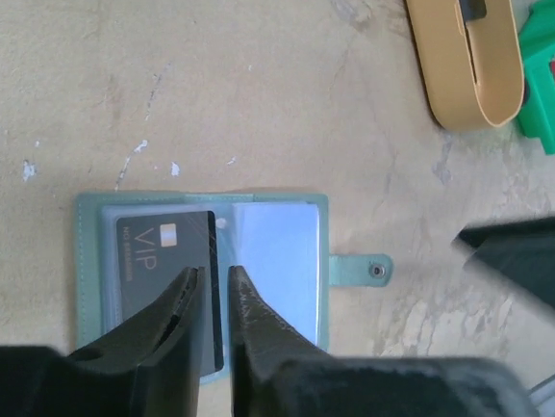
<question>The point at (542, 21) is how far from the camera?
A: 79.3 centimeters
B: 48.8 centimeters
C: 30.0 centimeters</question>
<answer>B</answer>
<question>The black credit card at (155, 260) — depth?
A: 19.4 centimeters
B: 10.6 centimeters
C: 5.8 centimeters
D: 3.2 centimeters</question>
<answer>A</answer>
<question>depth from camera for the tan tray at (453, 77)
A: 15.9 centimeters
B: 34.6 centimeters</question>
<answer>B</answer>
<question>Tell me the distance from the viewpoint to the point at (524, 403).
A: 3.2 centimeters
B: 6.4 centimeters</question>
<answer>A</answer>
